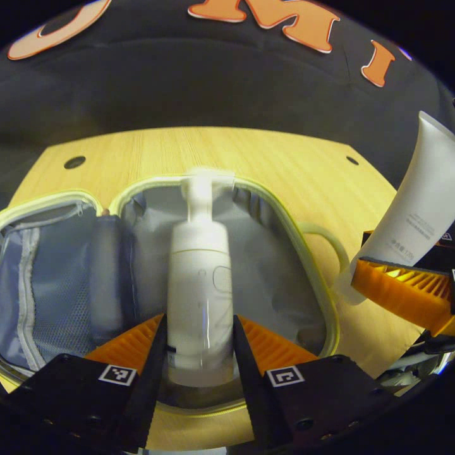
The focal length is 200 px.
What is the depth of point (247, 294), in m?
0.23
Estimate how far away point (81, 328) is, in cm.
15.6
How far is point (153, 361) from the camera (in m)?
0.08
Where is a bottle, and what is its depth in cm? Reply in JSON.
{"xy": [200, 291], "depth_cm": 13.2}
